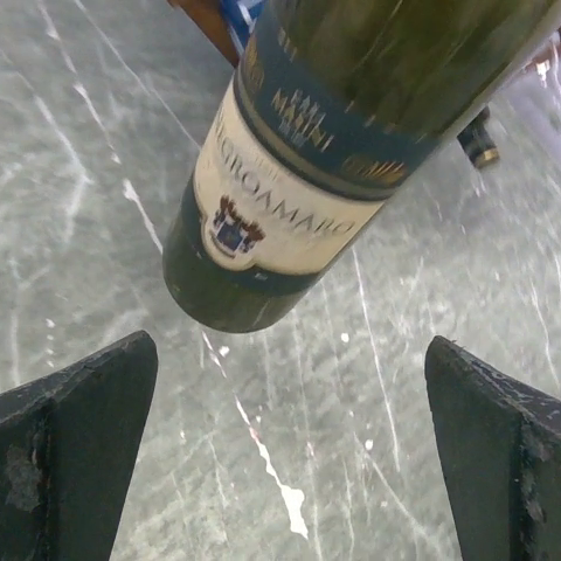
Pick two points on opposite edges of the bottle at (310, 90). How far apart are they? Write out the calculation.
Real size ≈ 6.6 cm
Edge pixels: (251, 34), (405, 181)
Size in pixels = √((405 − 251)² + (181 − 34)²) = 213 px
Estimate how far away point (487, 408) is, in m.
0.100
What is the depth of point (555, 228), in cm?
66.2
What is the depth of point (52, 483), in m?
0.087
